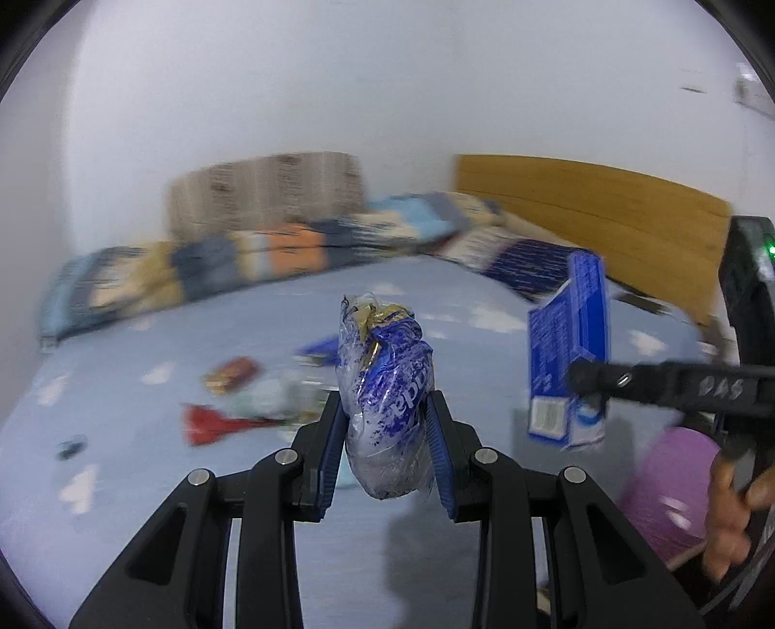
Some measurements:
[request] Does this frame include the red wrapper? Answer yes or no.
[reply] yes
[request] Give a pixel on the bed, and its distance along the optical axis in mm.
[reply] (436, 557), 217 mm
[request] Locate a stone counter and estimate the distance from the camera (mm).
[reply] I can't see the stone counter here.
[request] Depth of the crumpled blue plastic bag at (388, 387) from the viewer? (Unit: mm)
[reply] 104 mm
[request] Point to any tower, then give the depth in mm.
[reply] This photo doesn't show any tower.
